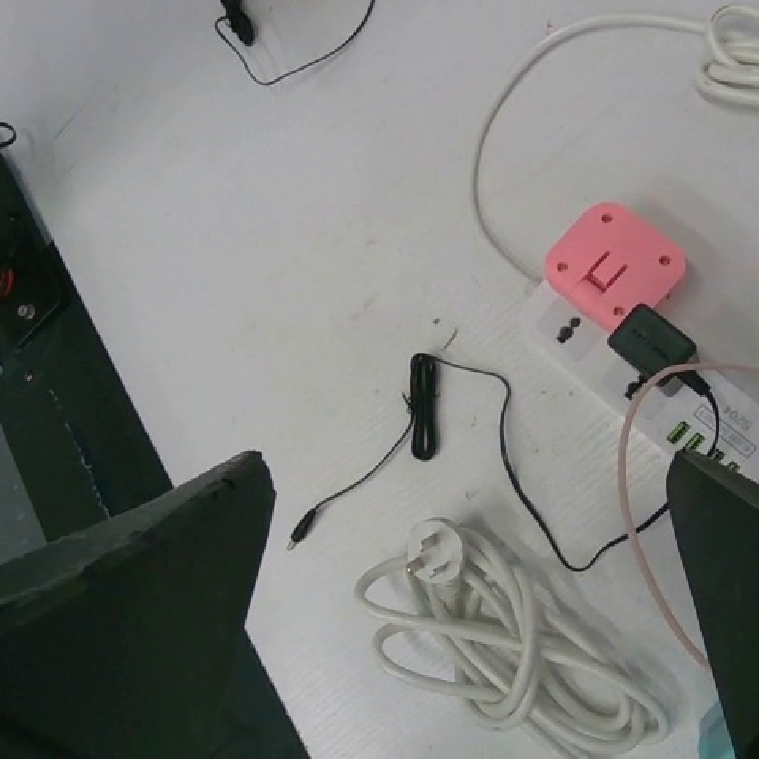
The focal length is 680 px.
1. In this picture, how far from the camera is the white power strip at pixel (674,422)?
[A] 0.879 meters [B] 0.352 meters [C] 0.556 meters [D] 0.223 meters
B
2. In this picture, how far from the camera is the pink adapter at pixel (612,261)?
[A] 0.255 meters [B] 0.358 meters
B
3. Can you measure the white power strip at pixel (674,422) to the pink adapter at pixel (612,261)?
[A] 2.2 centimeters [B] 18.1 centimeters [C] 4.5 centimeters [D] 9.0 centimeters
D
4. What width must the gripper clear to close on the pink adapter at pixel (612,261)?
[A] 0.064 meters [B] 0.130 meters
A
